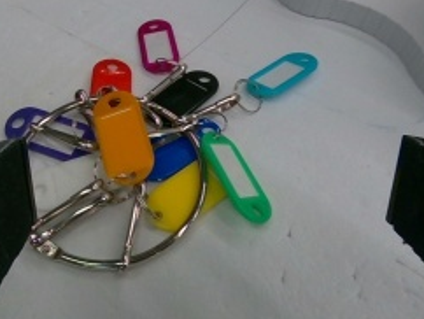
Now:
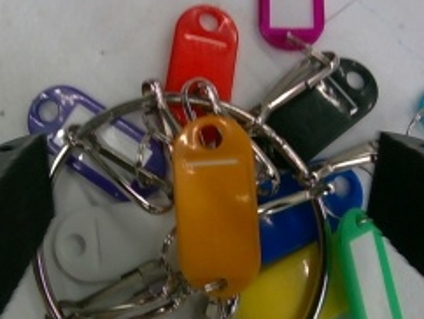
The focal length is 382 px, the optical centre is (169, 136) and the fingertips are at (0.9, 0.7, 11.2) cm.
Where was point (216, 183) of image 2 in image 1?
[119, 122]
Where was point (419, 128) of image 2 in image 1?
[248, 96]
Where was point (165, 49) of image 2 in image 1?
[88, 84]
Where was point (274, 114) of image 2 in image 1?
[156, 97]
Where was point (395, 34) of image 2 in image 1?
[223, 57]
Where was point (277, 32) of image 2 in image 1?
[153, 64]
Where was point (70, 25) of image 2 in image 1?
[30, 82]
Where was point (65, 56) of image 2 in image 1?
[28, 98]
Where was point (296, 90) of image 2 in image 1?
[166, 83]
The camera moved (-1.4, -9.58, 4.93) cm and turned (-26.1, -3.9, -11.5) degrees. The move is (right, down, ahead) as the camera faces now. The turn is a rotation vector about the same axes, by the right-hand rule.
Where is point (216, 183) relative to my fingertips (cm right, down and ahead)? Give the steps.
Match in image 1: (119, 122)
Lens distortion: small
Corrected for the turn = (119, 122) rotated by (26.1, 3.9, 11.5) degrees = (164, -76)
Shift in y = -76 - 183 = -259 px
Pixels from centre = -76 - 136 = -212 px
Depth = (focal length · move down - pixels from centre · move ahead) / shift = (382 · (-9.58) - (-212) · 4.93) / (-259) = (-3659.56 - (-1045.16)) / (-259) = -2614.4 / (-259) = 10.1 cm
Right of the camera = (x - centre x) · depth / focal length = (216 - 169) · 10.1 / 382 = 1.2 cm
Down from the camera = (y - centre y) · depth / focal length = (183 - 136) · 10.1 / 382 = 1.2 cm
From the fingertips = (right, down, depth) - fingertips = (1.2, 1.2, 10.1) - (0.9, 0.7, 11.2) = (0.3, 0.5, -1.1) cm
Between the fingers? yes
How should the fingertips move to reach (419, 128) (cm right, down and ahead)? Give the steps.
Match in image 1: (248, 96)
Lens distortion: small
Corrected for the turn = (248, 96) rotated by (26.1, 3.9, 11.5) degrees = (318, -80)
Shift in y = -80 - 128 = -208 px
Pixels from centre = -80 - 136 = -216 px
Depth = (focal length · move down - pixels from centre · move ahead) / shift = (382 · (-9.58) - (-216) · 4.93) / (-208) = (-3659.56 - (-1064.88)) / (-208) = -2594.68 / (-208) = 12.5 cm
Right of the camera = (x - centre x) · depth / focal length = (419 - 169) · 12.5 / 382 = 8.2 cm
Down from the camera = (y - centre y) · depth / focal length = (128 - 136) · 12.5 / 382 = -0.3 cm
From the fingertips = (right, down, depth) - fingertips = (8.2, -0.3, 12.5) - (0.9, 0.7, 11.2) = (7.3, -1.0, 1.3) cm
Between the fingers? no
